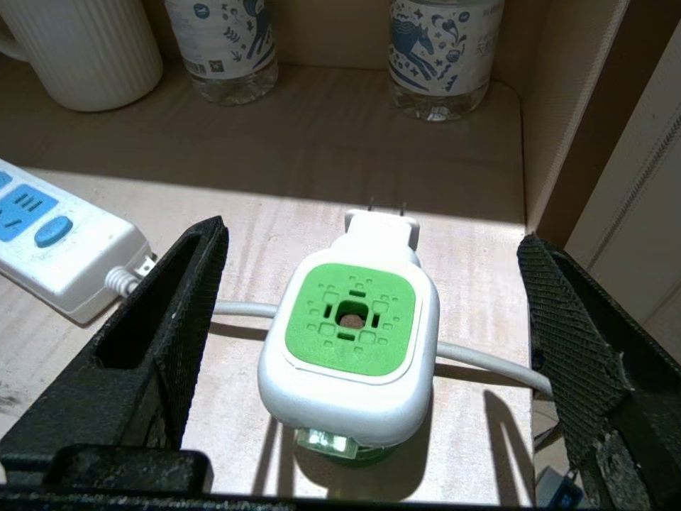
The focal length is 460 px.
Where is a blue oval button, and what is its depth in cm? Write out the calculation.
Pixel: (55, 229)
Endpoints: (36, 243), (69, 219)
Size in the image = sqrt((69 - 36)**2 + (243 - 219)**2) = 41 px
Physical size ~ 1.9 cm
Depth = focal length * physical size / size in the image = 460 * 1.9 / 41 = 21.3 cm
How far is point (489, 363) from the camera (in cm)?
18.5
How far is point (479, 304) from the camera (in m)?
0.22
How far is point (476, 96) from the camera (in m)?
0.30
